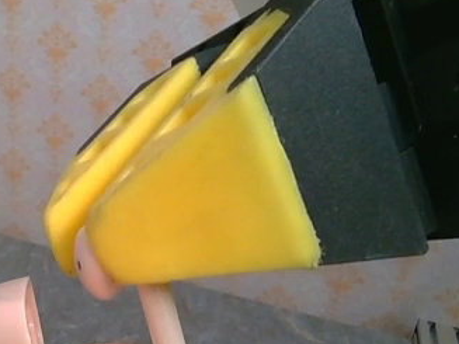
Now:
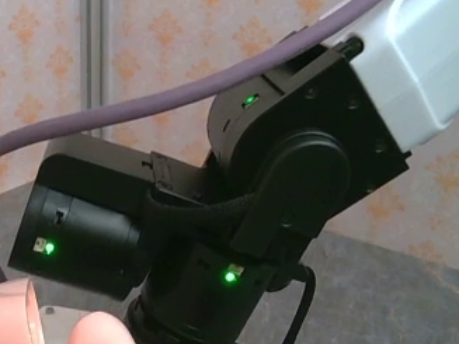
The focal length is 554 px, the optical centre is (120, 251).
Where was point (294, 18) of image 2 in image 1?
[139, 76]
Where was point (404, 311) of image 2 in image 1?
out of view
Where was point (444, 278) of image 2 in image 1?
[296, 324]
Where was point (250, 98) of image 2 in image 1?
moved
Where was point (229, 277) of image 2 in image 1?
out of view
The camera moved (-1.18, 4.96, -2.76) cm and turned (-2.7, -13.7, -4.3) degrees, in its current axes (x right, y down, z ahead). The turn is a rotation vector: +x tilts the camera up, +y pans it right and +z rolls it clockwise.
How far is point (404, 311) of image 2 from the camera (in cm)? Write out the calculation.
Same point in image 1: out of view, so can't triangulate
Estimated depth ≈ 57.4 cm
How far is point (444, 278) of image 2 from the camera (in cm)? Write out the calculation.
Same point in image 1: (296, 324)
Lens distortion: small
With the camera's turn undone = (296, 324) rotated by (2.7, 13.7, 4.3) degrees = (449, 324)
Parallax in y = 324 - 278 = 46 px
Pixels from centre = 324 - 251 = 73 px
Depth = (focal length * move down - pixels from centre * move ahead) / parallax = (554 * 4.96 - 73 * (-2.76)) / 46 = (2747.84 - (-201.48)) / 46 = 2949.32 / 46 = 64.1 cm
